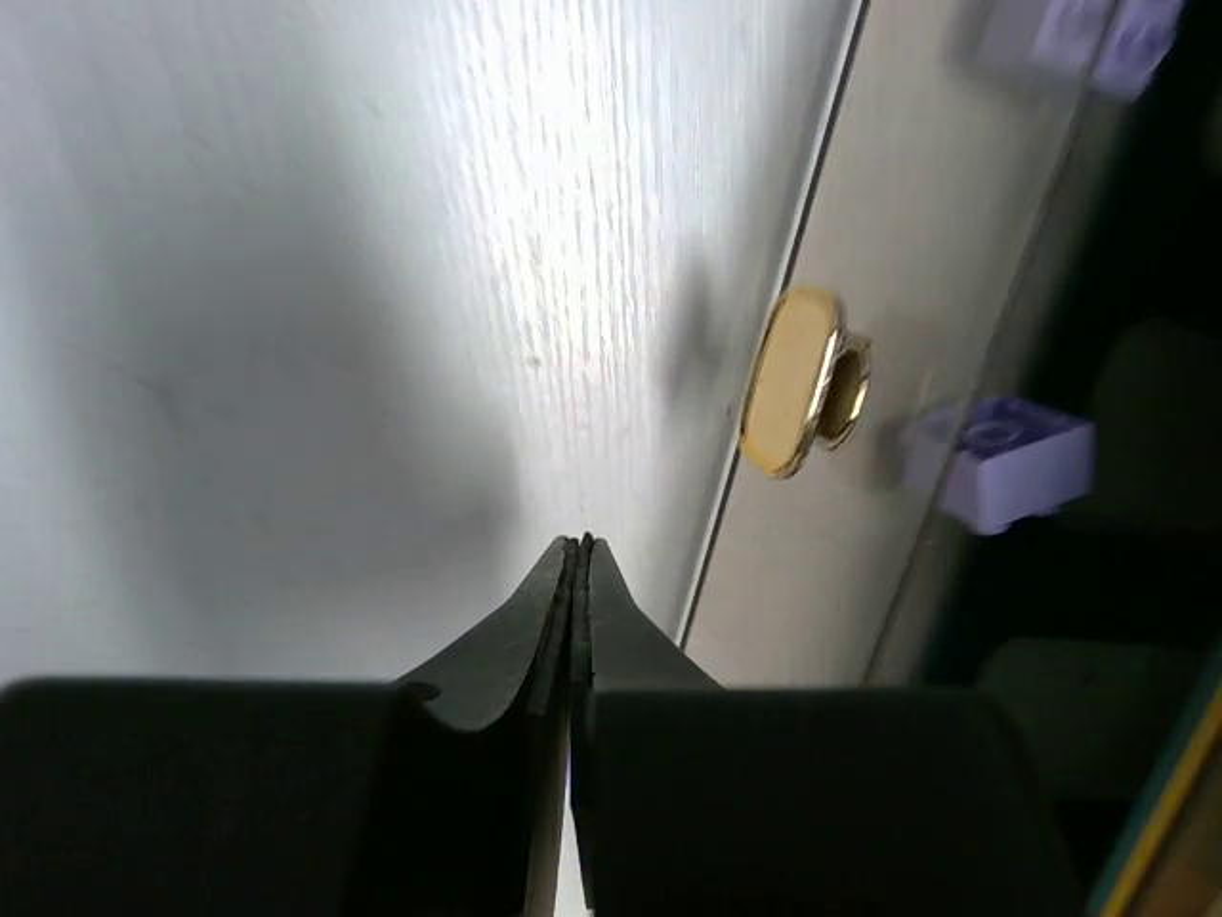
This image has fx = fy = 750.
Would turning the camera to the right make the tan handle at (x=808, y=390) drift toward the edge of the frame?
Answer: no
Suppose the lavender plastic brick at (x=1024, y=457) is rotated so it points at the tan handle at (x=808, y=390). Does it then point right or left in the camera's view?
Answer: left
